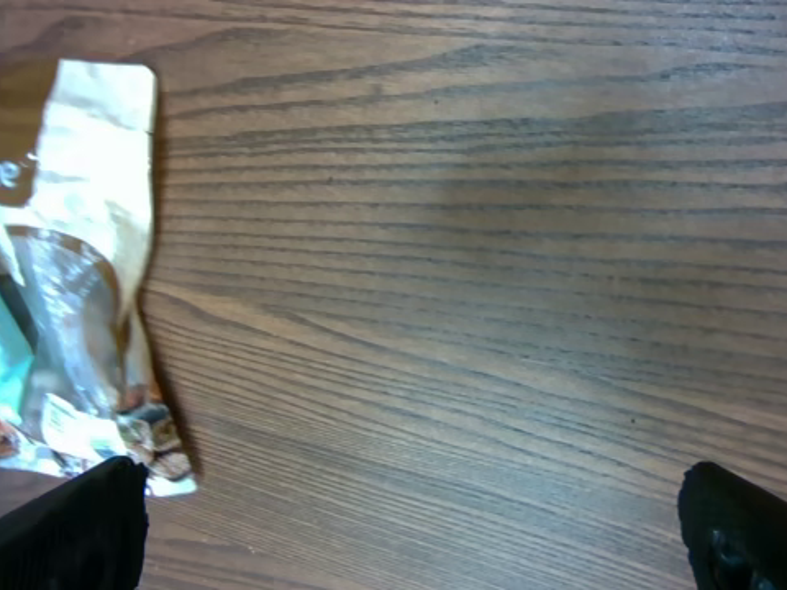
Based on the wrist camera, what up or down move of the end effector aligns it with the packet at (x=28, y=131)? Measure in m. Use signs: + is up.
0.040
Where does the packet at (x=28, y=131) sit, left or right, with respect to the gripper?
left
how far ahead of the gripper tips is the packet at (x=28, y=131) along its axis
Measure in m.
0.161
